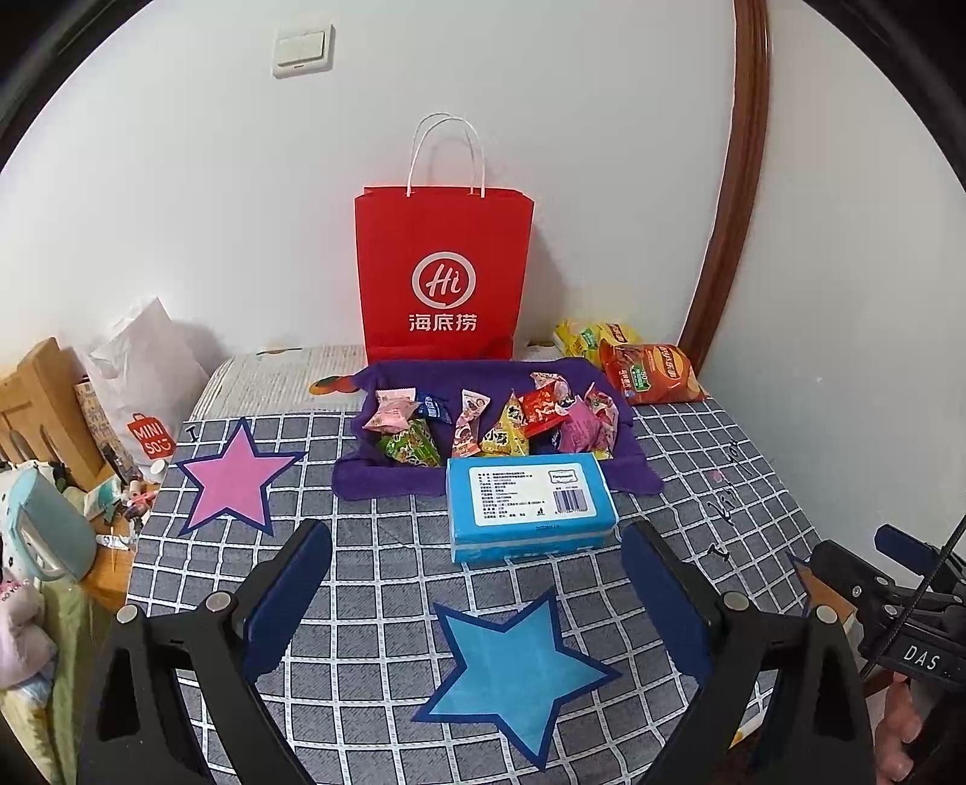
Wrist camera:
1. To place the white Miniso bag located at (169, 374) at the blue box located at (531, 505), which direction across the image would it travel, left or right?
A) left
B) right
B
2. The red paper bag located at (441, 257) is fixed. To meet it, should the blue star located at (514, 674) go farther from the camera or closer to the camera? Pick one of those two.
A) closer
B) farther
B
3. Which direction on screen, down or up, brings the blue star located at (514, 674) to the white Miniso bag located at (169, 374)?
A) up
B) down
A
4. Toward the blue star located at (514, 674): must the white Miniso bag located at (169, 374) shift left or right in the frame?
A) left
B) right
B
